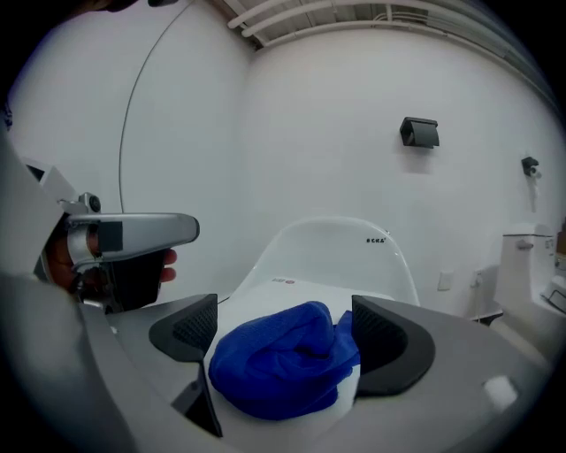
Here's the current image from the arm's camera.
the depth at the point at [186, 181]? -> Around 58.8 centimetres.
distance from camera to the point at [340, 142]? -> Around 57.0 centimetres.
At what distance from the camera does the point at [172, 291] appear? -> Around 51.3 centimetres.
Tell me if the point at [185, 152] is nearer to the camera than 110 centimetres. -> Yes.
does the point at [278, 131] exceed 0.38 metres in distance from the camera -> Yes.
